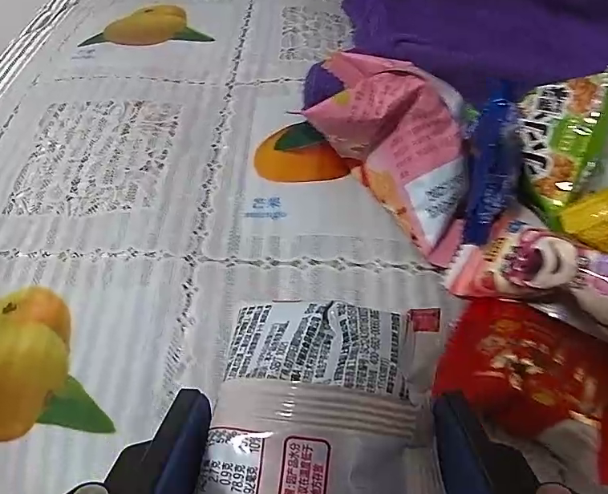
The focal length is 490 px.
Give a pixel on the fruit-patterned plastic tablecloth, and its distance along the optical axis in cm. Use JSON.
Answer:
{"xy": [25, 215], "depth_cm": 19.4}

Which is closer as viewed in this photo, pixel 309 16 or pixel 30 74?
pixel 30 74

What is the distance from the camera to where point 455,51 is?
8.80 inches

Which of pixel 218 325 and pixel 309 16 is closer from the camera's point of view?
pixel 218 325

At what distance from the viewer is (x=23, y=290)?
169 millimetres

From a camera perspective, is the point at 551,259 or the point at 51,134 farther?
the point at 51,134

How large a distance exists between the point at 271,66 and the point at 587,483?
0.838 ft

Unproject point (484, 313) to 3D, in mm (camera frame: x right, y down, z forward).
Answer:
(61, 22, 159)

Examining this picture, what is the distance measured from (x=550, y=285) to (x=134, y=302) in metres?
0.142

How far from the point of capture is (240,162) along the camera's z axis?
0.712 ft

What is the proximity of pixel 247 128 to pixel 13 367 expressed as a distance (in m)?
0.150

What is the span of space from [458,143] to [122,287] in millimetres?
134

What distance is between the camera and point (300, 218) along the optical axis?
7.79 inches

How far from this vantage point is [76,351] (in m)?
0.155

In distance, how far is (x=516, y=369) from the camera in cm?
13.8

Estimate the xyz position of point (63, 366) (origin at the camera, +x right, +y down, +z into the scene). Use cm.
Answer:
(-8.2, 4.0, 15.1)

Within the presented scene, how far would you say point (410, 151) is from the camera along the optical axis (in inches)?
7.05

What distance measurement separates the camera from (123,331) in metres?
0.161
